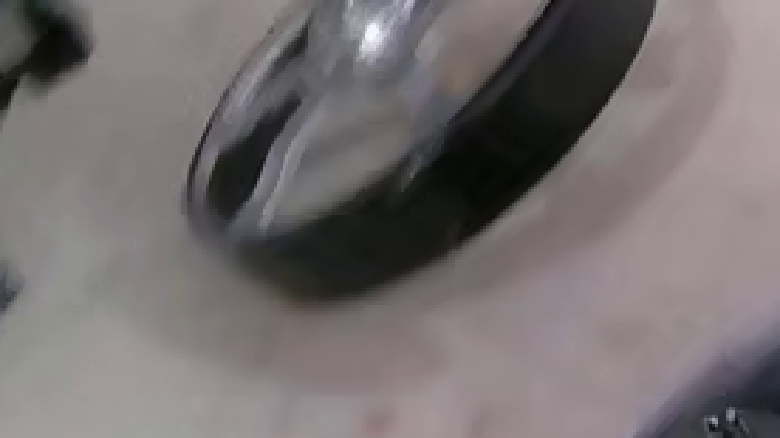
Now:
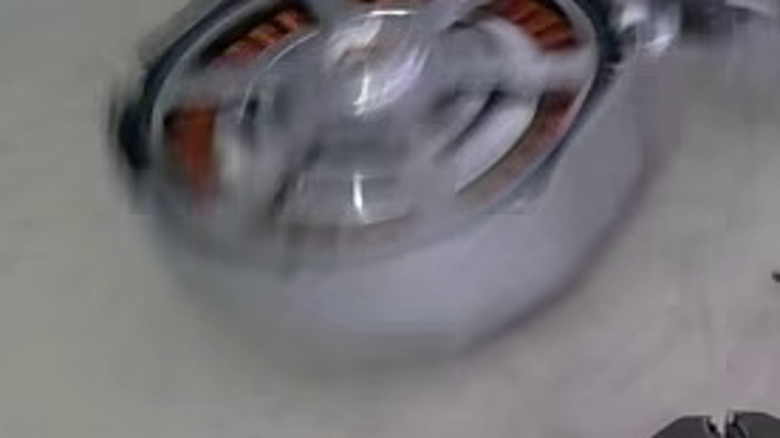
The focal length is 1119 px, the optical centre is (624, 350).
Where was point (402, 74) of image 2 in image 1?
moved
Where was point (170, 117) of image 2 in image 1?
moved
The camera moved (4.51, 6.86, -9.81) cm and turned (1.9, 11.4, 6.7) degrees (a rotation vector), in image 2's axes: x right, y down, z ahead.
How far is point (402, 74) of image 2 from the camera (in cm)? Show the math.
In image 1: it moved, so can't triangulate
Depth by eye ≈ 18.4 cm
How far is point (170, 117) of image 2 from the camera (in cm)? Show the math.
In image 1: it moved, so can't triangulate
Depth by eye ≈ 18.9 cm
